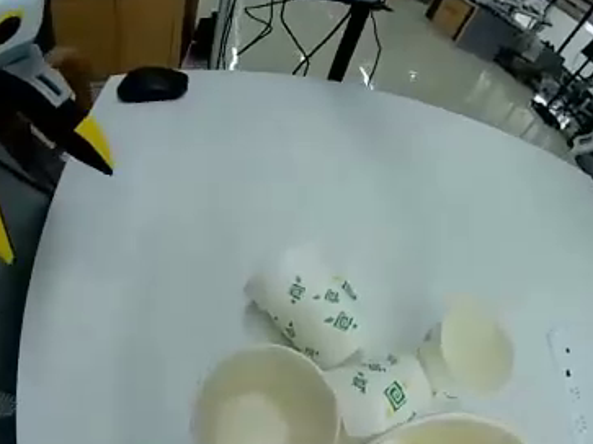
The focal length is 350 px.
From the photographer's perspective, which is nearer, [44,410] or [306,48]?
[44,410]

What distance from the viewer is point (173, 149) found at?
36.7 centimetres

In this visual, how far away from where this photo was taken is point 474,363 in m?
0.196

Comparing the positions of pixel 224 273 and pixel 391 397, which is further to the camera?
pixel 224 273

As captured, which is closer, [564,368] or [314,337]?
[314,337]

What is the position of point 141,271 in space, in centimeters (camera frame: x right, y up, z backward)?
(-13.3, -3.7, -27.1)

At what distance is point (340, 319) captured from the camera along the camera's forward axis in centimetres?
21.8

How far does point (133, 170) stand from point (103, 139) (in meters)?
0.121

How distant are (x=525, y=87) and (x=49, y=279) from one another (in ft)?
16.723

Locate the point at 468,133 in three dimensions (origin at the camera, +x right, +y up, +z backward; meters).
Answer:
(0.306, 0.180, -0.563)

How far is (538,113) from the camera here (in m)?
3.101

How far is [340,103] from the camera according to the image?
0.498m

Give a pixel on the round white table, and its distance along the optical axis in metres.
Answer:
(172, 198), 0.324 metres

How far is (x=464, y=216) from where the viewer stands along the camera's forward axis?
412mm

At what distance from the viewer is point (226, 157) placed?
37.3 cm

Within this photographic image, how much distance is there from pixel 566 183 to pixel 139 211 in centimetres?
82.1

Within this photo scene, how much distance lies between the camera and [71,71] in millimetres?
591

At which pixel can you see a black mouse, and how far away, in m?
(152, 84), 0.405 m

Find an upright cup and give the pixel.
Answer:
[267, 415]

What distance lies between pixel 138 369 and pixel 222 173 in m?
0.213
